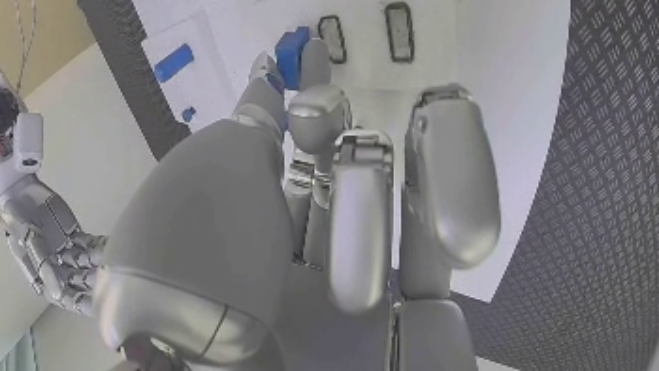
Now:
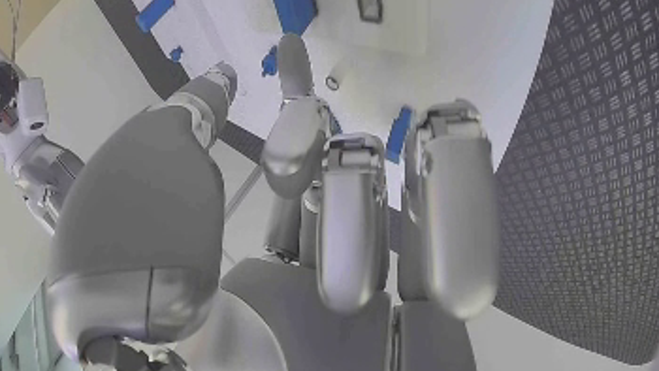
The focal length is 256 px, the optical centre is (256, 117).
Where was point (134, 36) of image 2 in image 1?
[143, 98]
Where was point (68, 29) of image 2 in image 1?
[77, 89]
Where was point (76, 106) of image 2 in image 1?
[76, 167]
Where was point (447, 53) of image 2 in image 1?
[474, 88]
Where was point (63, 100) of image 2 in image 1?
[63, 159]
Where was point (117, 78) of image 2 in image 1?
[120, 146]
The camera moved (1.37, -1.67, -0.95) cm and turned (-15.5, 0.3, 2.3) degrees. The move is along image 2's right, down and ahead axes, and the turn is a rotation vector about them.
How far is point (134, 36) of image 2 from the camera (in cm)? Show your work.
In image 1: (143, 98)
Lens distortion: too large to triangulate
Depth by eye ~ 48.6 cm
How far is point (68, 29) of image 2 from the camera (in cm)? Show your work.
In image 1: (77, 89)
Lens distortion: too large to triangulate
Depth by eye ~ 115.4 cm
